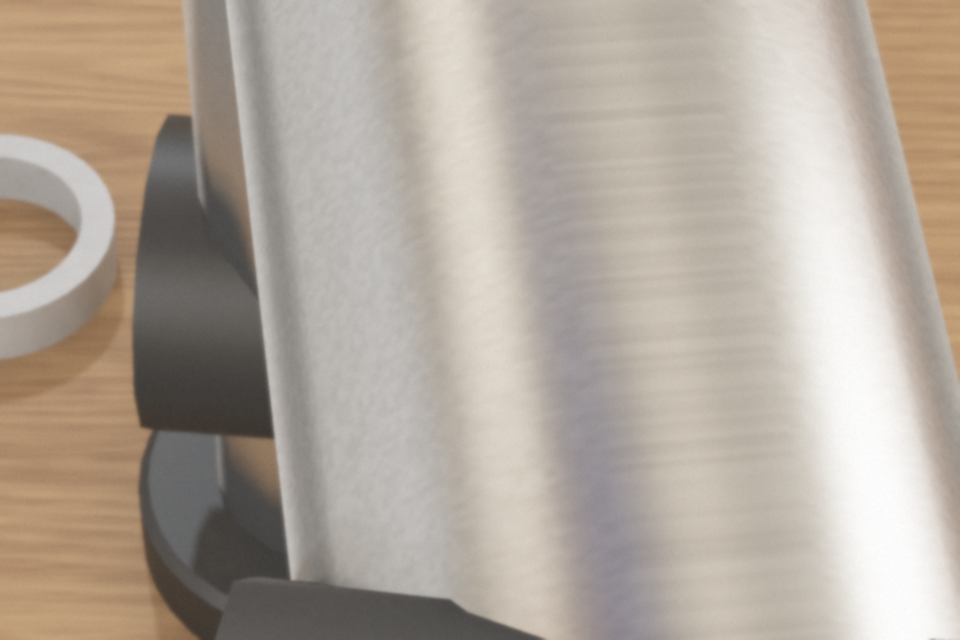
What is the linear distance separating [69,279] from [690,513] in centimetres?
82.3

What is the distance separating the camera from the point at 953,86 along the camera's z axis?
122.0 cm

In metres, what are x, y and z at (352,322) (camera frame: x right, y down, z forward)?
(-0.014, 0.000, 0.320)

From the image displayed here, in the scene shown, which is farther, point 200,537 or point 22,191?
point 22,191

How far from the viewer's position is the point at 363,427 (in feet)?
1.031

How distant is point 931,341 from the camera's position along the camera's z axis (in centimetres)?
32.7

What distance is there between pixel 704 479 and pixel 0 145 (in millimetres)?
880

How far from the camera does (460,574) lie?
0.297 metres

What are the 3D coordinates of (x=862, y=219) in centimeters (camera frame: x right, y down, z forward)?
(4.4, -1.1, 32.2)

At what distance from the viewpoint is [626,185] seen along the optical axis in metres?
0.312

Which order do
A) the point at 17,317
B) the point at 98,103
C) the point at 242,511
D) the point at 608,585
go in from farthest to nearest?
the point at 98,103, the point at 17,317, the point at 242,511, the point at 608,585

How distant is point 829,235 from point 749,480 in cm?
3.6

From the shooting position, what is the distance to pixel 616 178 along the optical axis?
31.3 cm

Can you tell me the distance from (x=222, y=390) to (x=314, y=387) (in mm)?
591

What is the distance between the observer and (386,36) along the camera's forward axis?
32.9cm

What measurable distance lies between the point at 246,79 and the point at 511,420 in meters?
0.076

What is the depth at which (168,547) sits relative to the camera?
0.997 metres

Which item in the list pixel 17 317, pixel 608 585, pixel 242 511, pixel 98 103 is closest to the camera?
pixel 608 585

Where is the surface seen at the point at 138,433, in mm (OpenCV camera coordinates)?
(-130, 43, 1076)

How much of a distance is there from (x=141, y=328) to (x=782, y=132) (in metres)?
0.595

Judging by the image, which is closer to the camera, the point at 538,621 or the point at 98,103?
the point at 538,621

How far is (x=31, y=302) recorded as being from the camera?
108.7cm
